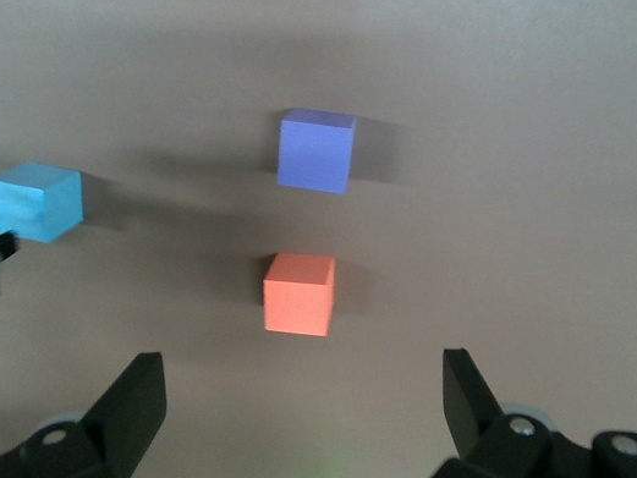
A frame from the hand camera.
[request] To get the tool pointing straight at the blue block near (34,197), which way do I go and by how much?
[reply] Translate 28.6 cm left and 1.3 cm up.
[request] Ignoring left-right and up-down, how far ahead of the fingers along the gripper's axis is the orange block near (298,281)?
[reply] Roughly 29.7 cm.
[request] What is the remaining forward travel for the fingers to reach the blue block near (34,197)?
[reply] I'd say 31.1 cm.
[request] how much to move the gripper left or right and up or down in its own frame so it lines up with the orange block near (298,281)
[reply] It's 2.3 cm left and 6.9 cm down in the gripper's frame.
